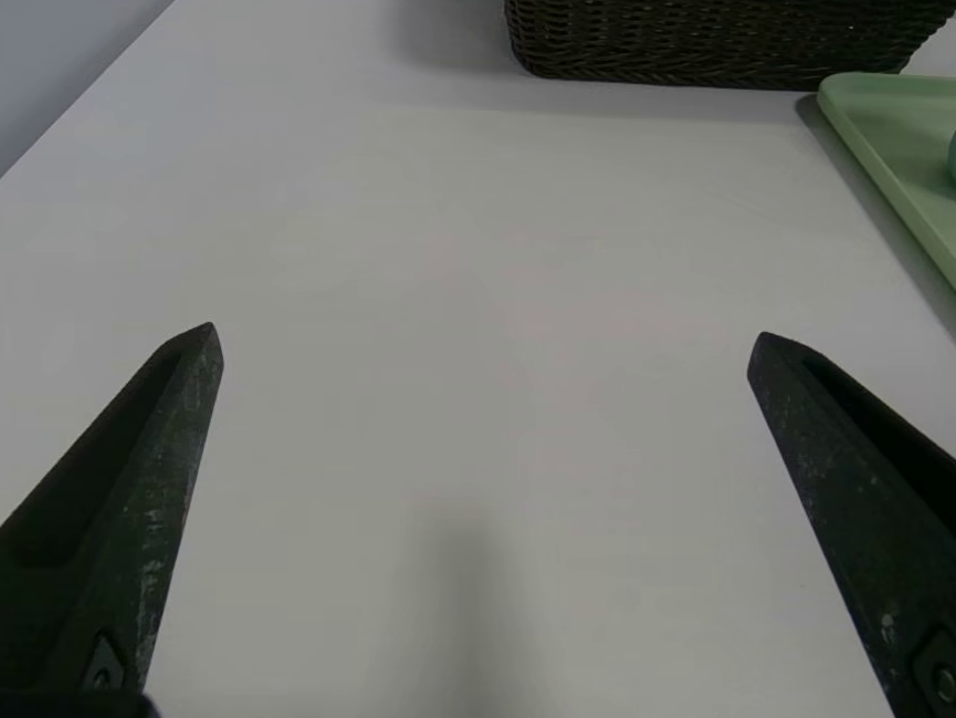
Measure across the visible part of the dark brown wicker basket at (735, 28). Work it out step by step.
Actual size ≈ 24.0 cm
Opposite edges: (510, 29), (935, 29)
Size in pixels = 935 - 510 = 425 px
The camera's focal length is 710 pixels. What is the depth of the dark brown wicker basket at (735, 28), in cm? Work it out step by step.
Depth = focal length × actual size / size in pixels = 710 × 24.0 / 425 = 40.1 cm
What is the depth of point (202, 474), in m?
0.216
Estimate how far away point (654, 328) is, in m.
0.272
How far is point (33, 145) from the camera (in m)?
0.362
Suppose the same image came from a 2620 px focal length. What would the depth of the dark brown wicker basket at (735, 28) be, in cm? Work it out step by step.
Depth = focal length × actual size / size in pixels = 2620 × 24.0 / 425 = 148.0 cm
